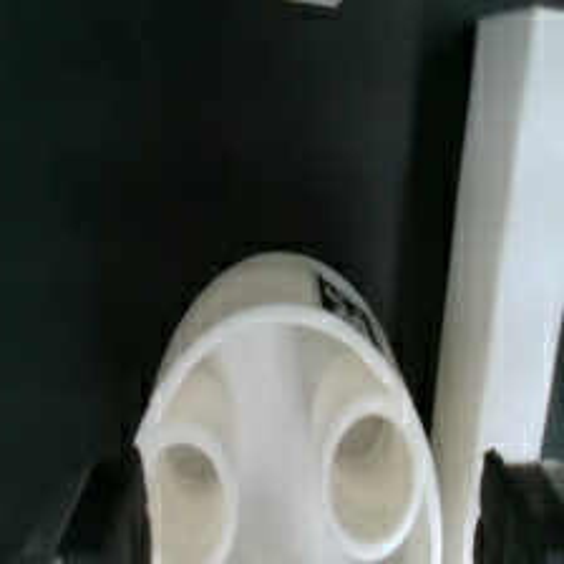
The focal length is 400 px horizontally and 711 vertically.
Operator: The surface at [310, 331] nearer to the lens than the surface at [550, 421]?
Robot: yes
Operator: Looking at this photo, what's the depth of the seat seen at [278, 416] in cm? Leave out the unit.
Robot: 13.8
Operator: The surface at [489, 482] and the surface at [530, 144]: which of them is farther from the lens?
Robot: surface at [530, 144]
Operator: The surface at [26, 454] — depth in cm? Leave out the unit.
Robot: 15.0
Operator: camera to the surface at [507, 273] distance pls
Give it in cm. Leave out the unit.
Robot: 11.1
